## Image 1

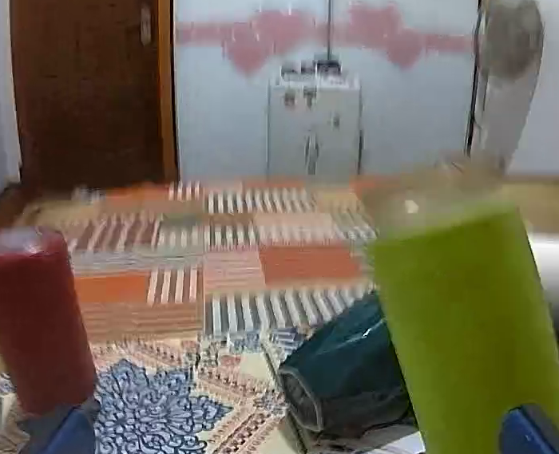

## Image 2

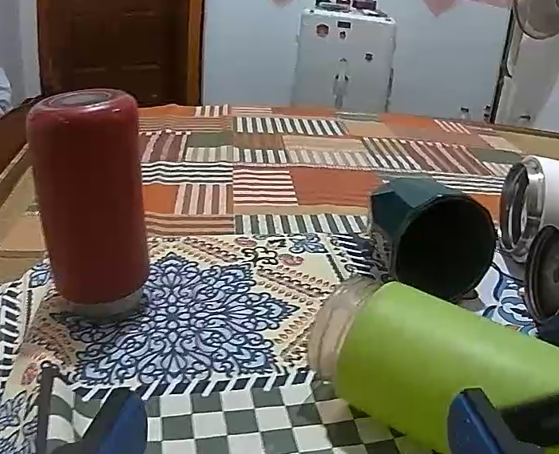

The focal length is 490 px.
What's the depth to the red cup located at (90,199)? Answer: 229 millimeters
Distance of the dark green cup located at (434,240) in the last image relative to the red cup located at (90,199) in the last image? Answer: 213 millimeters
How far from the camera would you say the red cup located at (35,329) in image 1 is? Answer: 248 millimeters
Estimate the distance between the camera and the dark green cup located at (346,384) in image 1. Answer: 257 millimeters
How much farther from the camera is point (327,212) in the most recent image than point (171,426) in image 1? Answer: 530 millimeters
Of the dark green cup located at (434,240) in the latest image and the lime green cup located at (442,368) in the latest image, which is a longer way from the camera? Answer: The dark green cup
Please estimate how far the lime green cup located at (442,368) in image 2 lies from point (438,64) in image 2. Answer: 2256 millimeters
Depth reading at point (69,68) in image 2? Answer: 2509 millimeters
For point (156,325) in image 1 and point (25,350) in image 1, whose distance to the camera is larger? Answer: Point (156,325) in image 1
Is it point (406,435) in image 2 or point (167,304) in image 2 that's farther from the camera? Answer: Point (167,304) in image 2
